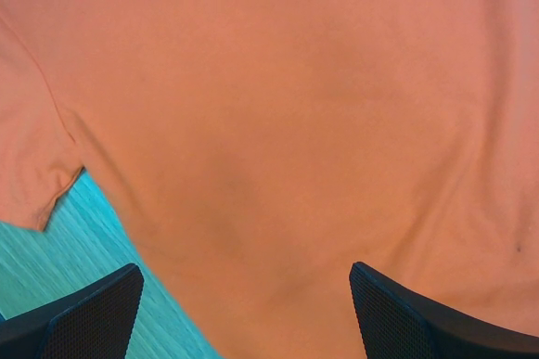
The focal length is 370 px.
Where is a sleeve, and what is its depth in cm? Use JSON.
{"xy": [19, 160], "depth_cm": 29.7}
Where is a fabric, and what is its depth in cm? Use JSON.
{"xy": [270, 144], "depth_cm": 28.6}
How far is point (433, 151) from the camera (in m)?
0.28
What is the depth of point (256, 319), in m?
0.29
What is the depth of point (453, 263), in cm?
28.1
